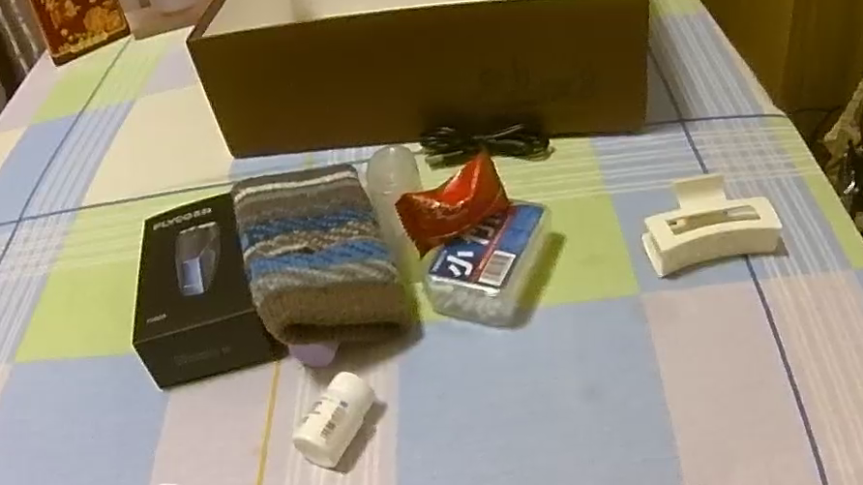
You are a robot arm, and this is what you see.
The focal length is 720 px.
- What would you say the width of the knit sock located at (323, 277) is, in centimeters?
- 8.6 centimeters
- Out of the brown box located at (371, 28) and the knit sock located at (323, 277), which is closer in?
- the knit sock
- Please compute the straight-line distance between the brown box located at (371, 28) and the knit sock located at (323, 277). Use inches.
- 7.7 inches
